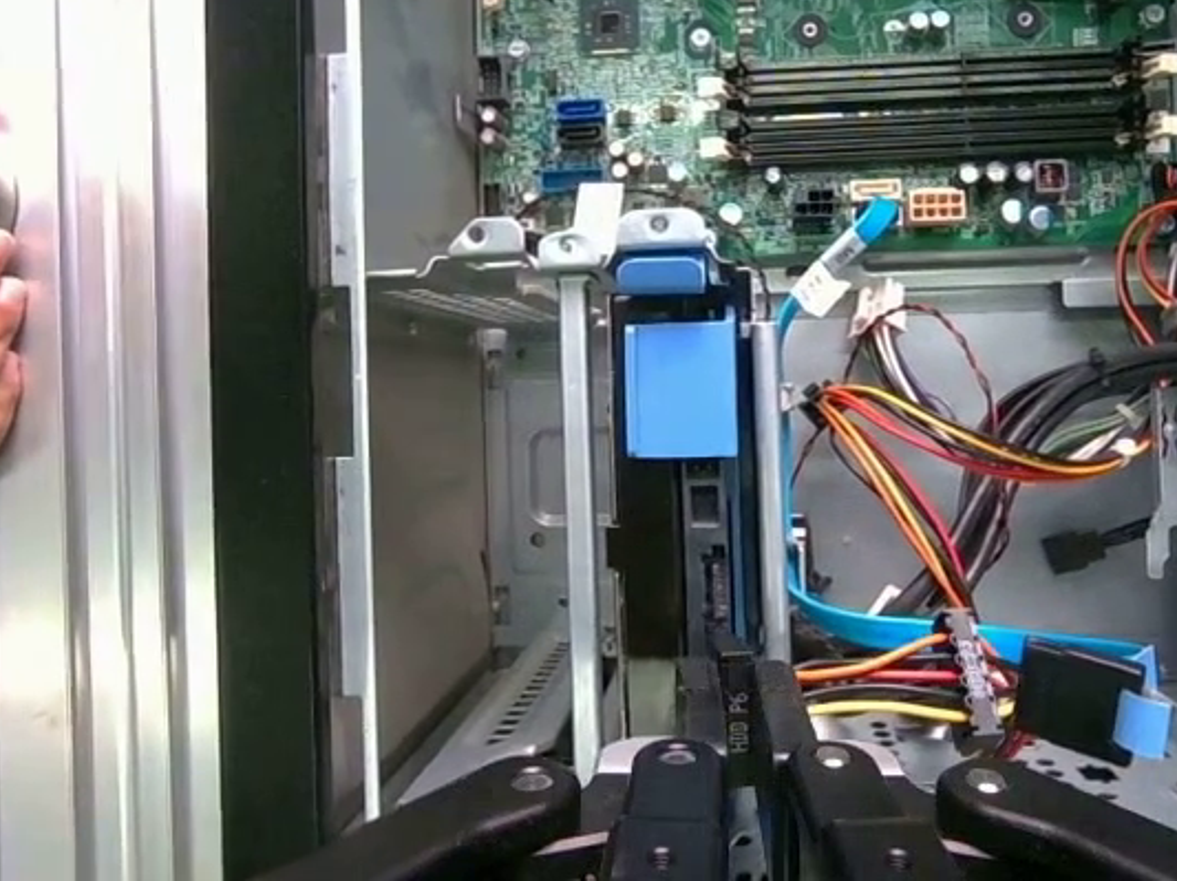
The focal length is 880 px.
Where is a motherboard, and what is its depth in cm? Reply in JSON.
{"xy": [762, 25], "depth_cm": 31.1}
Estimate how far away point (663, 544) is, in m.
0.17
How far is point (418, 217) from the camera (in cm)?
26.2
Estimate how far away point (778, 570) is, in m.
0.18
